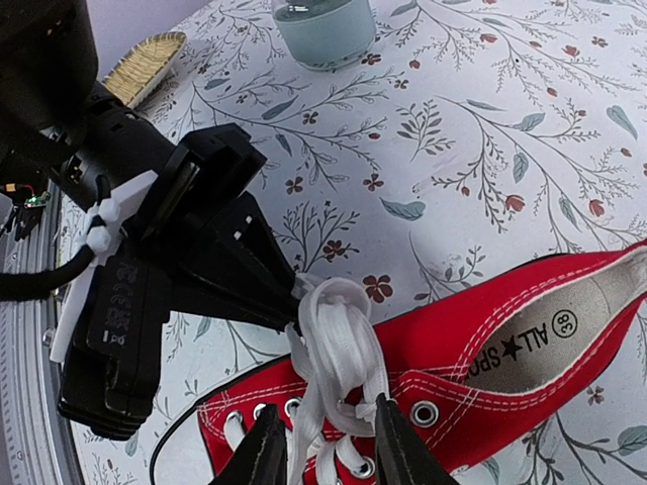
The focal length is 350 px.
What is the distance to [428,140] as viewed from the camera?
212 millimetres

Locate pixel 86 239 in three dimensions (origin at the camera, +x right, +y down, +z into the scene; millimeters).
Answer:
(-66, 0, 80)

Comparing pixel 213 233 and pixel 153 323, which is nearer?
pixel 153 323

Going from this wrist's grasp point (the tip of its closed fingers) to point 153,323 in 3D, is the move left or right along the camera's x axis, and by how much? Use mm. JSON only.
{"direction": "left", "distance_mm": 49}

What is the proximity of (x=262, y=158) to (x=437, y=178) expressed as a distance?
0.104 metres

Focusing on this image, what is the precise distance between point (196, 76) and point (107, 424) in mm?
381

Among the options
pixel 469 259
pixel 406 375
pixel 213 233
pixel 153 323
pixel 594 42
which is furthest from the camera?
pixel 594 42

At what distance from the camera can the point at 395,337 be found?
0.125 meters

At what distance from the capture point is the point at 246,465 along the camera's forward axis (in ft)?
0.204

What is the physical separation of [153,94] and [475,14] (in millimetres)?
380

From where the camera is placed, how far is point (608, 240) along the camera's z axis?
14.8 cm

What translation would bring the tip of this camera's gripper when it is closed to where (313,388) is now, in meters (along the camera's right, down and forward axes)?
(-0.005, -0.002, 0.016)

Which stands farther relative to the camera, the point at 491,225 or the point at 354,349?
the point at 491,225

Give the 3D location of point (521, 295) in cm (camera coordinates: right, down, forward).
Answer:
(6.7, 1.9, 10.4)

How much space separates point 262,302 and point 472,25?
11.39 inches

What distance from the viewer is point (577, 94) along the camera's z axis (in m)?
0.189

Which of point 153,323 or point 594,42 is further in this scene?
point 594,42

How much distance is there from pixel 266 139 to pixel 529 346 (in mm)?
228

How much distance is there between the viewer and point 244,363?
190mm

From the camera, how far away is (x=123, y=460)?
0.186 m

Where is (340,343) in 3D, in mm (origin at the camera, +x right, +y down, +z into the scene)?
(5, 34, 111)

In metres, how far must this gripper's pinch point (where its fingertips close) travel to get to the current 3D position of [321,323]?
0.032

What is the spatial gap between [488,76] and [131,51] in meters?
0.478

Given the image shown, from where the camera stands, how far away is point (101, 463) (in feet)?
0.620

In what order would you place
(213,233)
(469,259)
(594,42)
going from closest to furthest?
(213,233), (469,259), (594,42)

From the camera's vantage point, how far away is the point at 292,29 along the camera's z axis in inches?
9.33

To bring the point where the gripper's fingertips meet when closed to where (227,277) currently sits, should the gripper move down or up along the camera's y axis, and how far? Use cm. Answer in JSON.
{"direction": "up", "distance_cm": 3.6}
